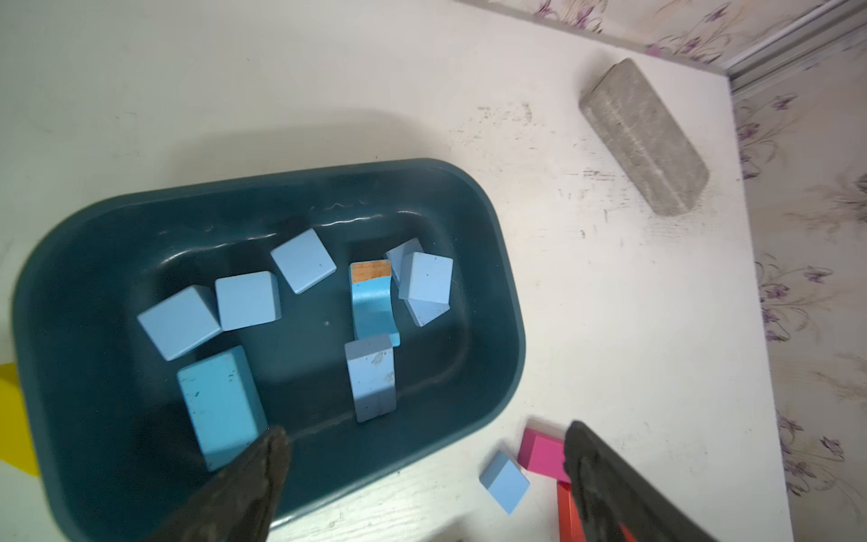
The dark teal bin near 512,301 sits 12.9 centimeters from the gripper's fingertips.
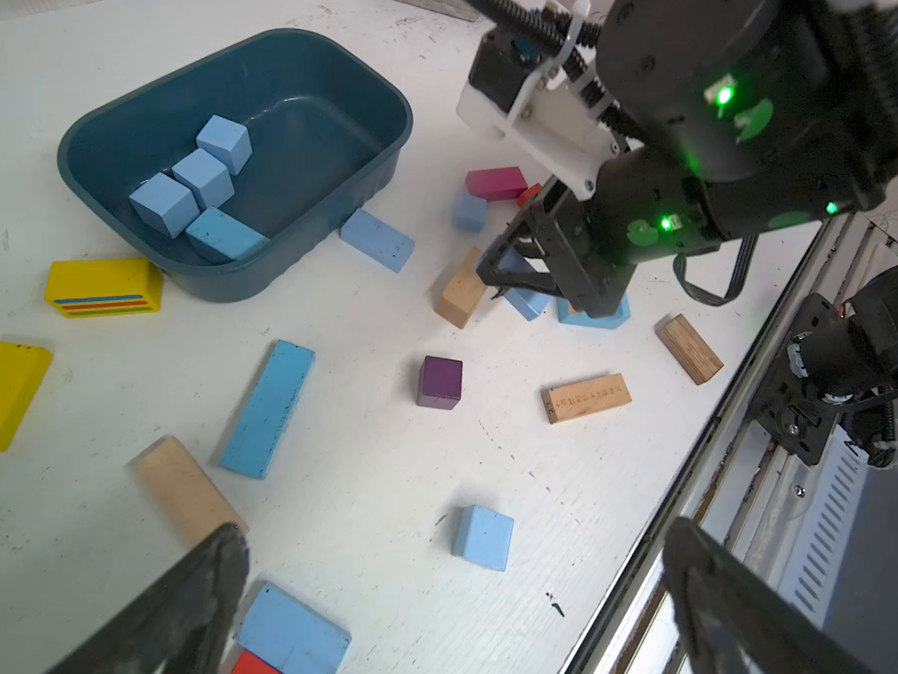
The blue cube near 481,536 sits 20.1 centimeters from the gripper's fingertips.
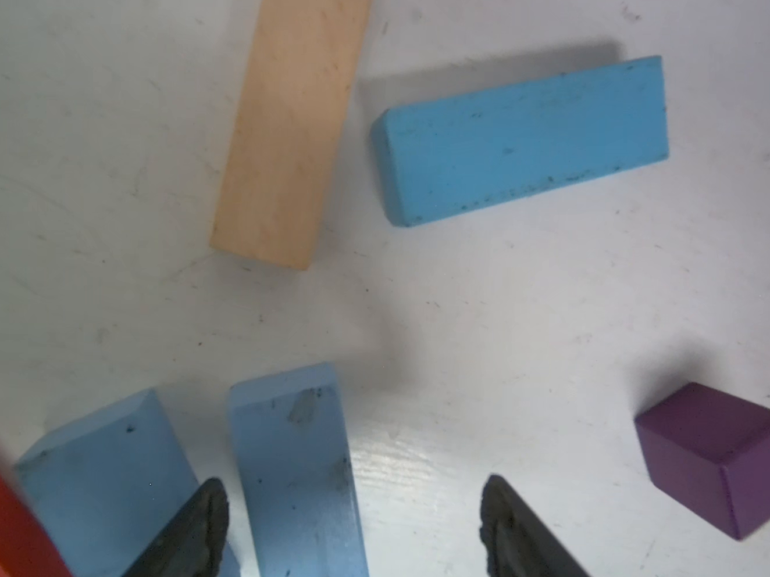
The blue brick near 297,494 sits 1.9 centimeters from the gripper's fingertips.
